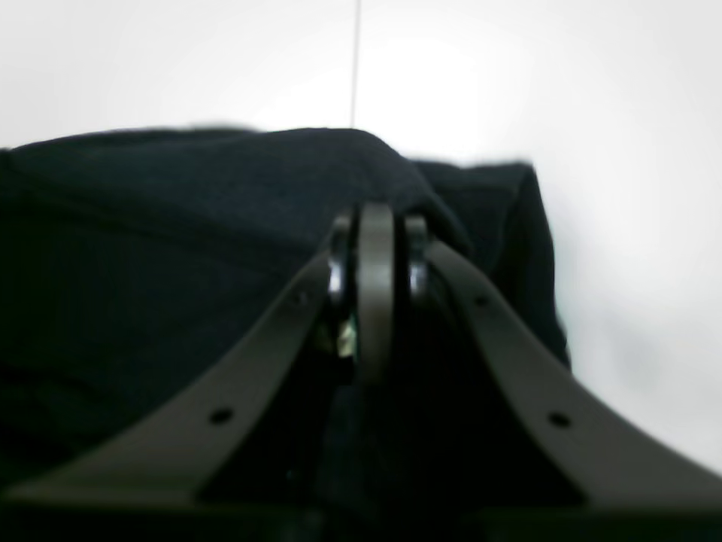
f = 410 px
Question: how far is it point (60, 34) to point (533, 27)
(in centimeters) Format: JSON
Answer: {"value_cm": 26}

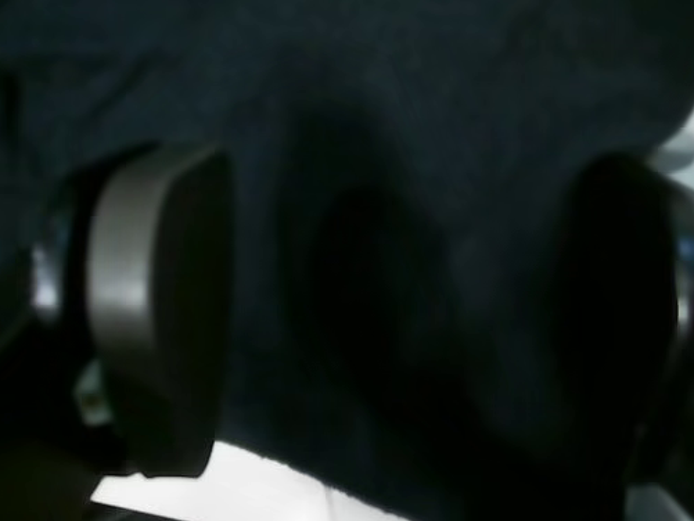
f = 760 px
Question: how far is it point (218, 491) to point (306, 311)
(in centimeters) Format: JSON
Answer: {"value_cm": 8}

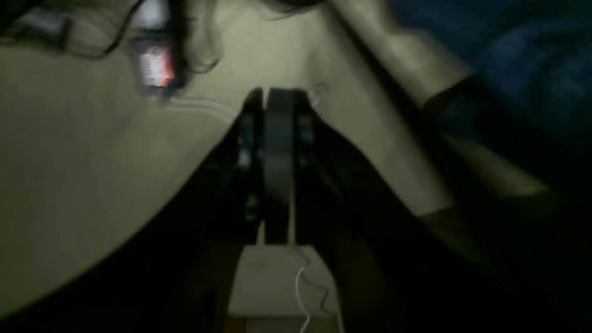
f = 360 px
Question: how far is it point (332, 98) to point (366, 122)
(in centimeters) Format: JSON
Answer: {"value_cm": 11}

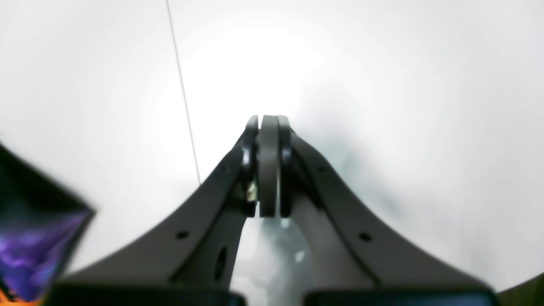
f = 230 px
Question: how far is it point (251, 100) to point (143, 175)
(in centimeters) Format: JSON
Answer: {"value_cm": 12}

